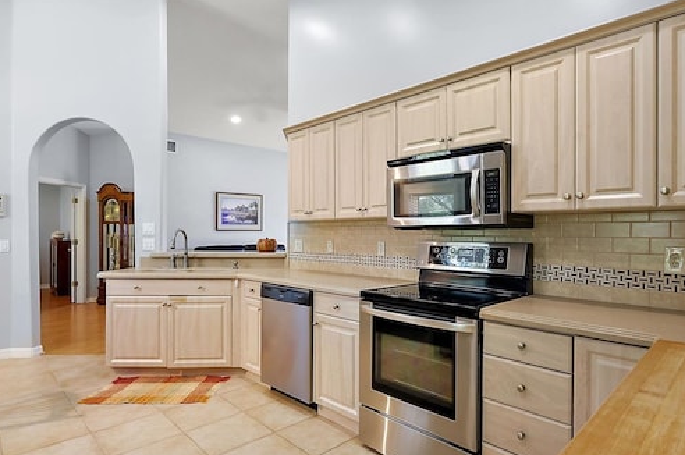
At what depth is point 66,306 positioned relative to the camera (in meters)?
6.70

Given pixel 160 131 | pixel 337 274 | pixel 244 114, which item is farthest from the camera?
pixel 244 114

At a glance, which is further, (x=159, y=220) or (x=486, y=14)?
(x=159, y=220)

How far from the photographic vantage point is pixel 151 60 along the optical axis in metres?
3.95

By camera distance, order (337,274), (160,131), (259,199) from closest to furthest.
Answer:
(337,274), (160,131), (259,199)

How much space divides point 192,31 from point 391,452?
15.5 feet

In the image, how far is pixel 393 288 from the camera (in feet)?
8.10

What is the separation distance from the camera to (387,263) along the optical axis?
10.2 feet

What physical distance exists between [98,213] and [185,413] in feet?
18.1

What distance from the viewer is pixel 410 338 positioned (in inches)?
83.9

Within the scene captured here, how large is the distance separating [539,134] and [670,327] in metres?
1.03

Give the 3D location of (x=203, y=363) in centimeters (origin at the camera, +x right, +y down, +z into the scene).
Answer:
(-112, 111, 343)

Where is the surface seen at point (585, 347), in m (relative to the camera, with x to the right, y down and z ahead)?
(0.94, 0.46, 1.54)

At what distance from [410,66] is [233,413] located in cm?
278

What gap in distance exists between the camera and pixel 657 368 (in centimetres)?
108

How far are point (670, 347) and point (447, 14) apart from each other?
249 cm

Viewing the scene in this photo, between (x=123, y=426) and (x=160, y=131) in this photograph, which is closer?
(x=123, y=426)

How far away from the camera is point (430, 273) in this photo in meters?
2.68

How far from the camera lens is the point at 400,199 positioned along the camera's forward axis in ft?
8.56

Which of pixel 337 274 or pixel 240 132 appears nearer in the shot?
pixel 337 274

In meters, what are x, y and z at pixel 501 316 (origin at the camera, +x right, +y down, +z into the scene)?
(0.70, 0.39, 1.77)

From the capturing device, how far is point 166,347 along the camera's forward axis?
3.44 m

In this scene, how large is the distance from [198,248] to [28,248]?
12.3 feet
